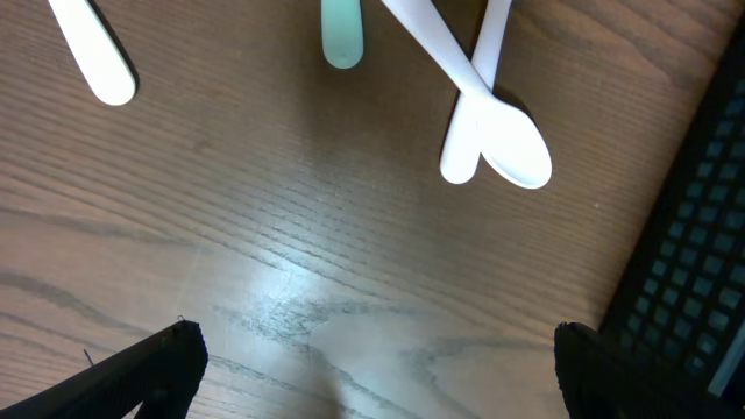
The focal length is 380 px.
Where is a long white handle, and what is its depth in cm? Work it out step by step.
Location: (101, 64)
Edge pixels: (74, 58), (111, 38)
Apparent size = sqrt((111 - 74)**2 + (58 - 38)**2) = 42 px
Physical size ~ 2.3 cm
Distance = focal length * physical size / apparent size = 380 * 2.3 / 42 = 20.8 cm
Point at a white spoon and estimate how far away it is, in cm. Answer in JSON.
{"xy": [513, 146], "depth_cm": 21.6}
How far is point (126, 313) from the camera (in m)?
0.231
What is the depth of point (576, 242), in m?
0.242
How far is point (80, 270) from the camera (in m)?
0.224
